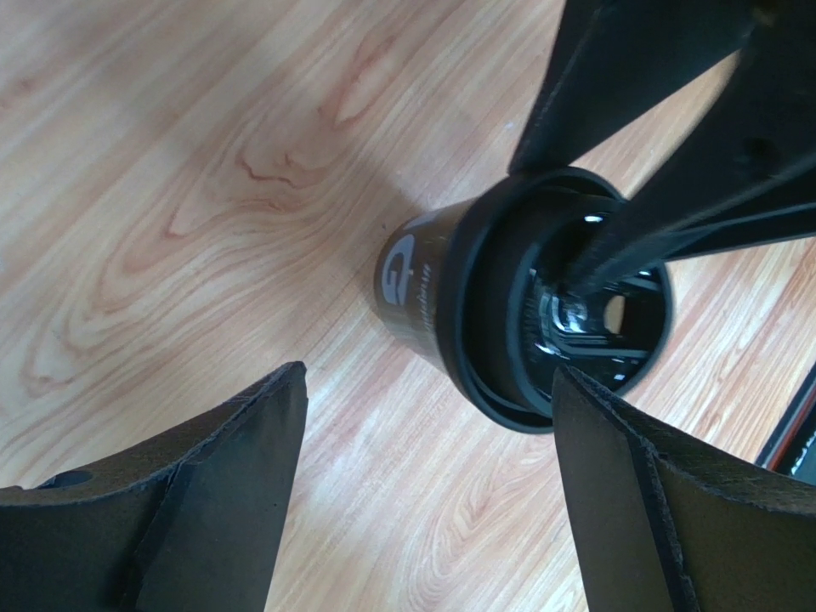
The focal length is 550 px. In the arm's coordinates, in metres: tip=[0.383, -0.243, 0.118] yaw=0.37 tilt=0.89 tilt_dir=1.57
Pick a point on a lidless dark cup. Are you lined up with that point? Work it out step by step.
Lidless dark cup: at (474, 304)
Where the gripper would land if lowered vertically: (331, 337)
Offset right in the picture ≈ 0.017 m
Offset up in the picture ≈ 0.020 m
Picture right, in the arm's axes = (cos(yaw), sin(yaw)) = (cos(0.37), sin(0.37)) = (0.932, 0.362)
Picture up, in the arm's axes = (-sin(yaw), cos(yaw)) = (-0.362, 0.932)
Move = offset right × picture right + offset up × picture up = 0.017 × (0.932, 0.362) + 0.020 × (-0.362, 0.932) = (0.009, 0.025) m
Target = tip + move = (0.383, -0.243) + (0.009, 0.025) = (0.392, -0.218) m
Length of the move = √(0.009² + 0.025²) = 0.027 m
Lined up (within 0.02 m)? 0.027 ≥ 0.02, so no
